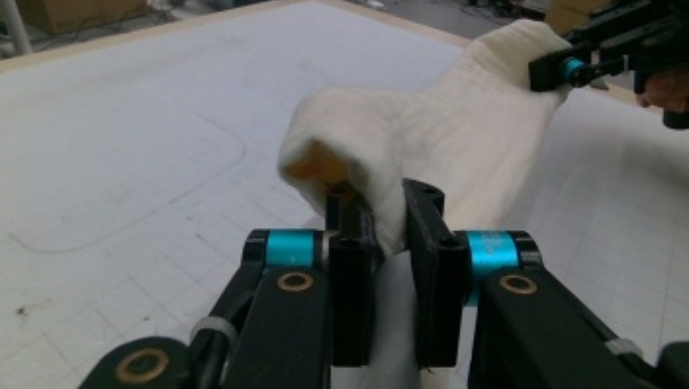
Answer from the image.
Question: How far away does point (429, 129) sit from the point where this was shot? (Unit: centimeters)
Answer: 21.0 centimeters

Question: depth check: point (280, 8) beyond point (208, 122)? True or false?
Answer: true

Question: Need depth of point (100, 278) from the camera. (Unit: centimeters)
Answer: 19.8 centimeters

Question: please estimate depth for point (627, 161)
(Unit: centimeters)
Answer: 34.4 centimeters

Question: Is the distance from the camera to point (253, 253) smaller than the distance from the camera to point (98, 28)? True or false?
Answer: true

Question: How far do you reckon point (98, 28) is from point (208, 122)? (Unit: centimeters)
Answer: 226.1 centimeters

